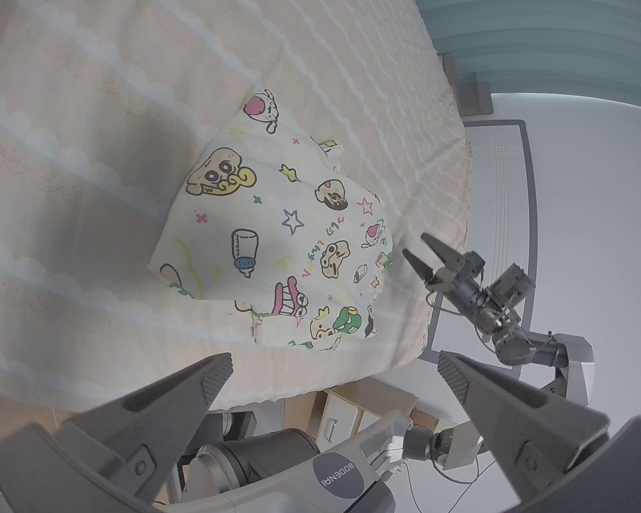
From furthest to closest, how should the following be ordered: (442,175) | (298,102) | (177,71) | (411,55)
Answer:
1. (442,175)
2. (411,55)
3. (298,102)
4. (177,71)

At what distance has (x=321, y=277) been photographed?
24.2cm

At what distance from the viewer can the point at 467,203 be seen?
77.5 centimetres

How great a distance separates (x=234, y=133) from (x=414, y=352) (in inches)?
35.01

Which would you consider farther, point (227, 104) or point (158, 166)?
point (227, 104)

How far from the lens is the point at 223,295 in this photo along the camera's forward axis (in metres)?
0.141

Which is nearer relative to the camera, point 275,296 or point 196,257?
point 196,257

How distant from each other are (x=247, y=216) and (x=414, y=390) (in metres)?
1.258

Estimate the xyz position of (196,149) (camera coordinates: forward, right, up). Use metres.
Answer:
(0.157, -0.103, 0.087)

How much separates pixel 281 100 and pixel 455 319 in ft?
3.649

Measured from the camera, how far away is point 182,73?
0.130 metres

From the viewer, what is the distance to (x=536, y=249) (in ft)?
2.457

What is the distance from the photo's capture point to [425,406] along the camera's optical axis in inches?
37.06

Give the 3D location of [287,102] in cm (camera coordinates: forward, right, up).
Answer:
(21.4, -4.0, 17.3)

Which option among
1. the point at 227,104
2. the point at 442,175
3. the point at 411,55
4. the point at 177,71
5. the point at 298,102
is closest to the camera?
the point at 177,71

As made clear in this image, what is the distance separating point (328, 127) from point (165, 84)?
0.666 feet

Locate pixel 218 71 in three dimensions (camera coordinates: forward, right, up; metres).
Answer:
(0.151, -0.096, 0.166)

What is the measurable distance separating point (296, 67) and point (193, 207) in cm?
21.8

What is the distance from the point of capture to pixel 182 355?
0.167 metres

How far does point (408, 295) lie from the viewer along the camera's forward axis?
603mm

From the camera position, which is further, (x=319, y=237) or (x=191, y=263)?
(x=319, y=237)

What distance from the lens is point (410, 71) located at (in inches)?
19.18

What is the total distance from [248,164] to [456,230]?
776 mm
